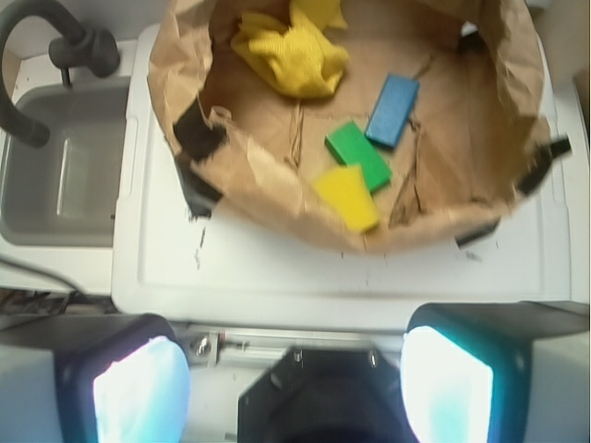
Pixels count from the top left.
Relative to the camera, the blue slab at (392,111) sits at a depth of 0.262 m.
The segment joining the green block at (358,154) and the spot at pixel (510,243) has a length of 0.160 m.
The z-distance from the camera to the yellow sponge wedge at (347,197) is 0.242 m.
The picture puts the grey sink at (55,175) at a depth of 0.309 m.
